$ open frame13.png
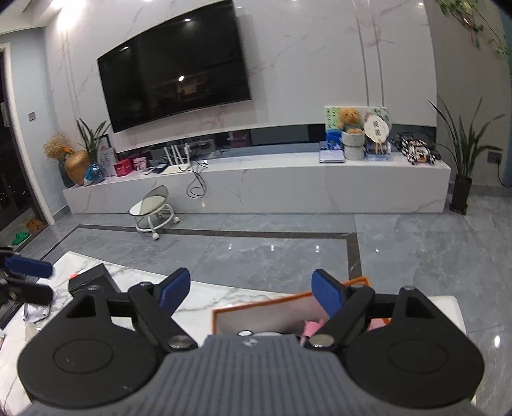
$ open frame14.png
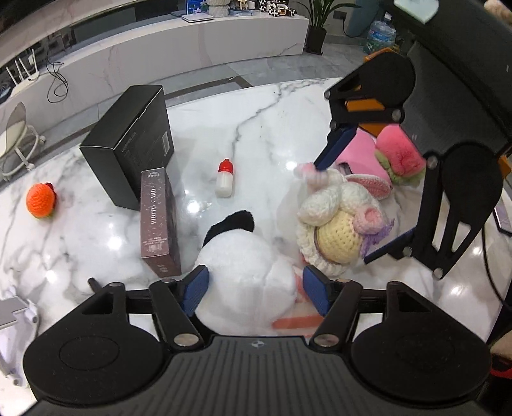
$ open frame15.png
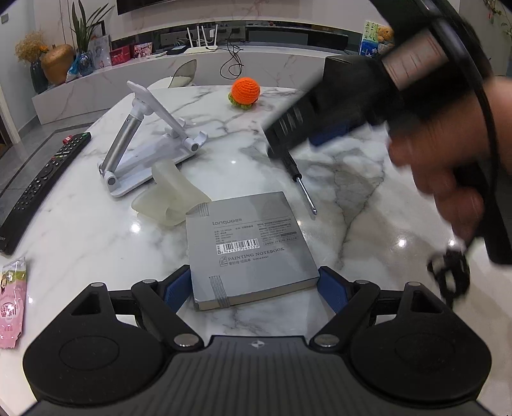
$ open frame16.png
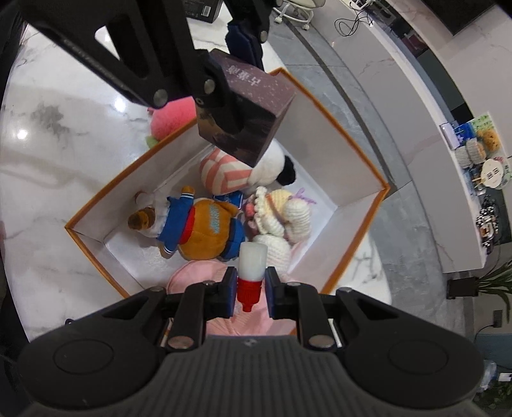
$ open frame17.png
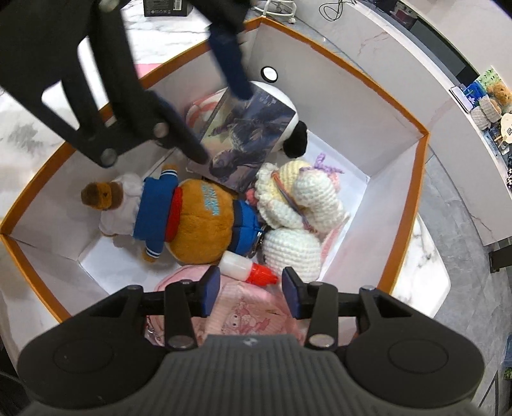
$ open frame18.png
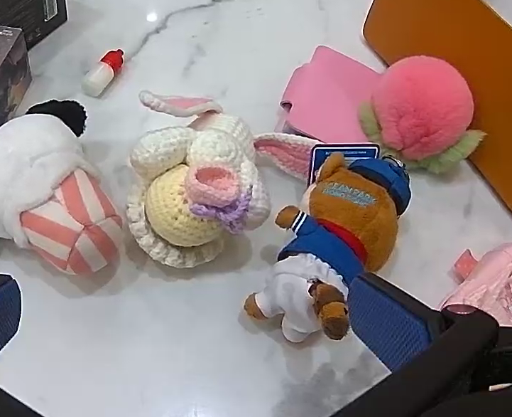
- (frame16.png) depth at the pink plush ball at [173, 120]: 0.26 m
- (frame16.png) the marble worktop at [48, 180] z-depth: 0.24 m
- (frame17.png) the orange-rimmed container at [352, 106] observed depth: 0.22 m
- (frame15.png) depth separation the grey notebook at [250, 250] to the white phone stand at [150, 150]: 0.11 m
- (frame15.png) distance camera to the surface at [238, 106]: 0.35 m
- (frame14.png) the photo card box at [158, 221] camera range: 0.18 m
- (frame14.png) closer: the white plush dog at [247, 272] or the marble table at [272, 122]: The white plush dog
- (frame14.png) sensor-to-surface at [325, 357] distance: 0.05 m
